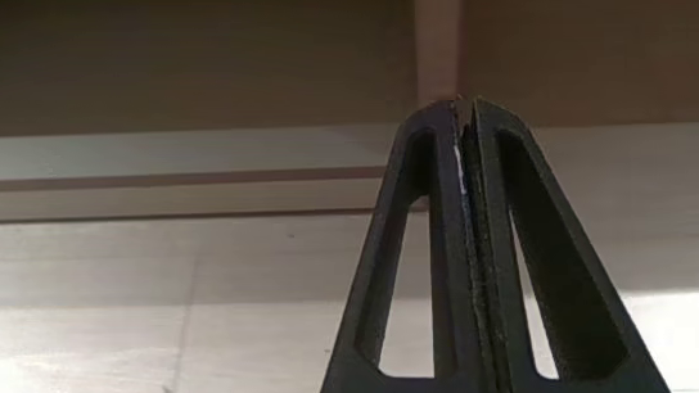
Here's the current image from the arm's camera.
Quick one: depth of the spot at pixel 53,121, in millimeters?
about 1031 mm
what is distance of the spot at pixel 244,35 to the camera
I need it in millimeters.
about 1130 mm
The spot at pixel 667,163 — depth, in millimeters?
about 1026 mm
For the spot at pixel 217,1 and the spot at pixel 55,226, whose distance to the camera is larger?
the spot at pixel 217,1
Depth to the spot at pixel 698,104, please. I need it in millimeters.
about 1094 mm
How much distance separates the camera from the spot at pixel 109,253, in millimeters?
about 984 mm
